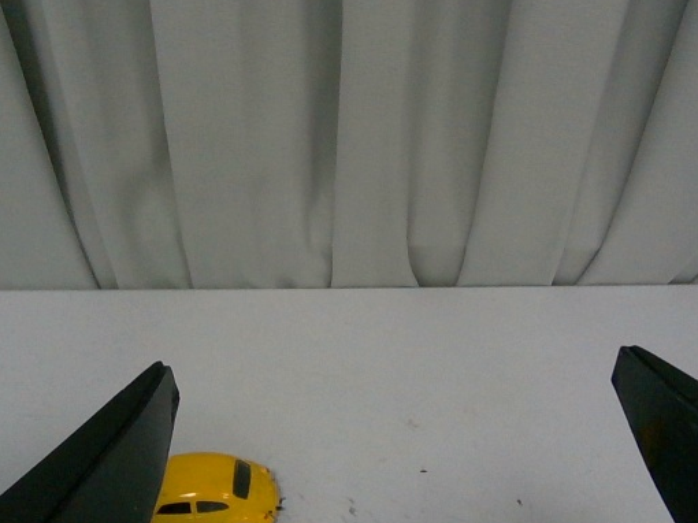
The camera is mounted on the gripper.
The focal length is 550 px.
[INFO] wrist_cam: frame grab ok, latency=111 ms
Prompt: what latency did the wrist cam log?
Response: 111 ms

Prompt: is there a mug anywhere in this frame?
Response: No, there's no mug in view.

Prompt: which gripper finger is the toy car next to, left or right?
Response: The toy car is next to the left gripper finger.

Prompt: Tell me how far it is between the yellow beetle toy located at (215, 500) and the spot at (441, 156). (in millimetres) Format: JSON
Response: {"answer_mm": 324}

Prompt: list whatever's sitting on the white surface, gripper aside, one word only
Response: car

